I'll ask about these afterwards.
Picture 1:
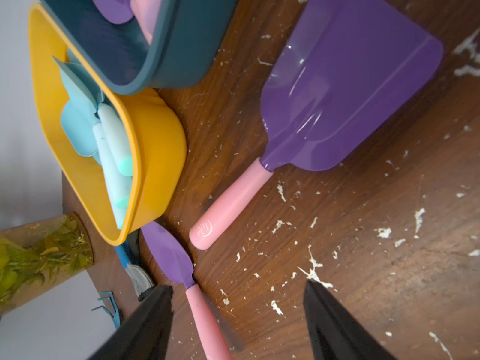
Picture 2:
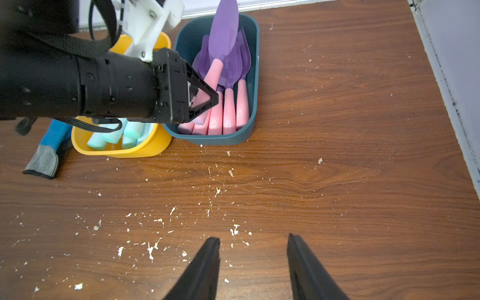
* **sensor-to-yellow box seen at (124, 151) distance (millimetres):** 271
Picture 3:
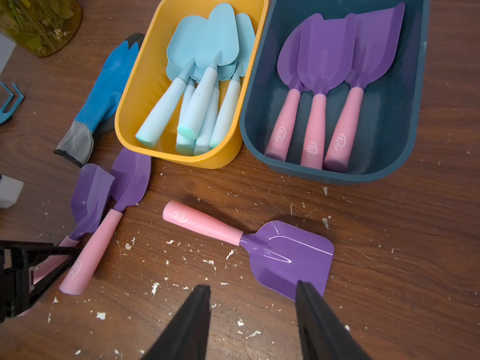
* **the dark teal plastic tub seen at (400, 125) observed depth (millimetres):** 202
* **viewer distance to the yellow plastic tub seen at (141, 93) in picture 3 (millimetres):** 288
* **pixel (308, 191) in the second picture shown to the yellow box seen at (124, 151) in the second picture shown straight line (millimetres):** 310
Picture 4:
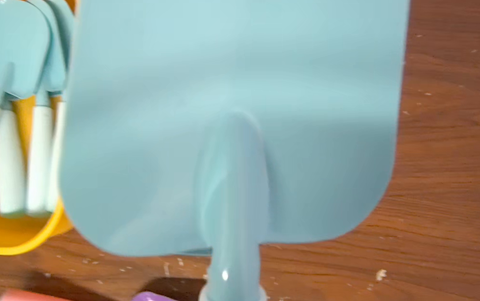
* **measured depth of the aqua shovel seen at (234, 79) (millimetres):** 69
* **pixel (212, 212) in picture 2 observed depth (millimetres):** 299
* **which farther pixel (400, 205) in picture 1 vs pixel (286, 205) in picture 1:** pixel (286, 205) in picture 1
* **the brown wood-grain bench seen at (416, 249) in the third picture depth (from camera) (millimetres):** 210
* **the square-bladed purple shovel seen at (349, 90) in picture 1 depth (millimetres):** 120
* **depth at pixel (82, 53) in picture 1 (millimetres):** 153
